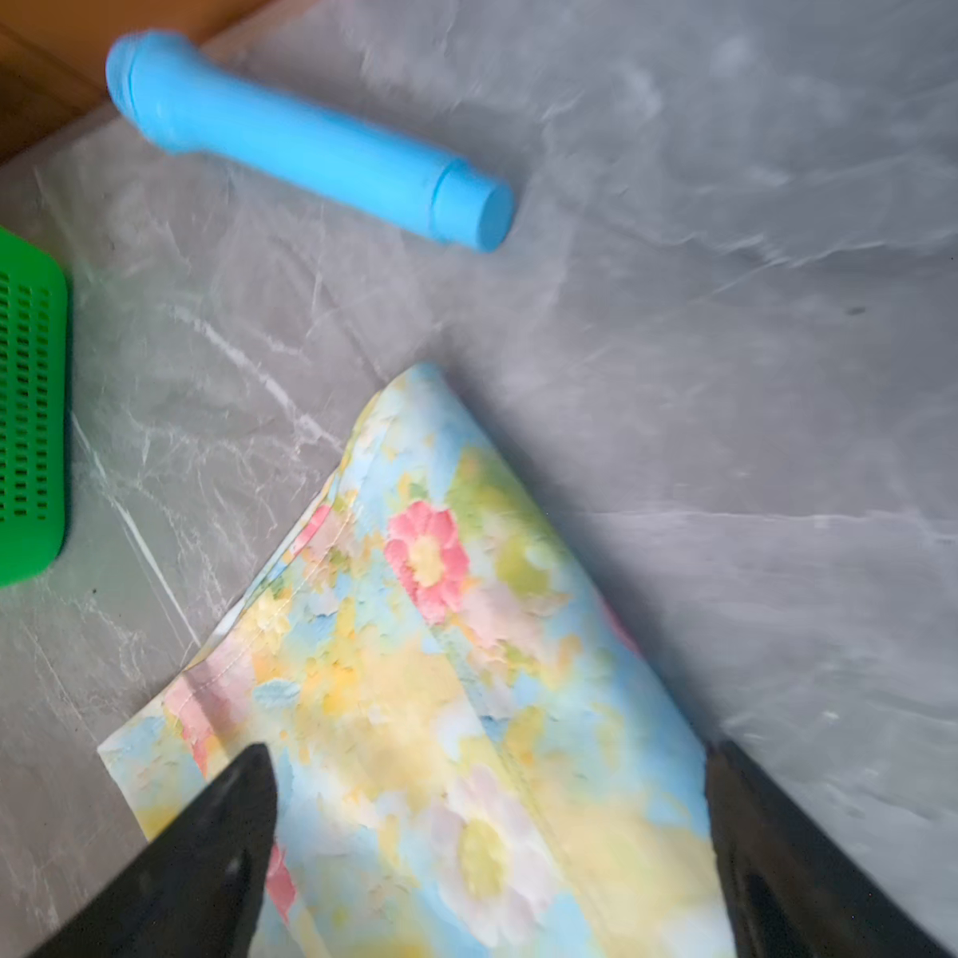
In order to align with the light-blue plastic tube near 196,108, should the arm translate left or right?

left

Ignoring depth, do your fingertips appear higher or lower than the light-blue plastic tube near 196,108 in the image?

lower

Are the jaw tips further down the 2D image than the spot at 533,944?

no

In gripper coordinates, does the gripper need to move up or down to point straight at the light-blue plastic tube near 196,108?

up

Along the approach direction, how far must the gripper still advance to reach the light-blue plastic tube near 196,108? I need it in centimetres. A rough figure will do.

approximately 23 centimetres

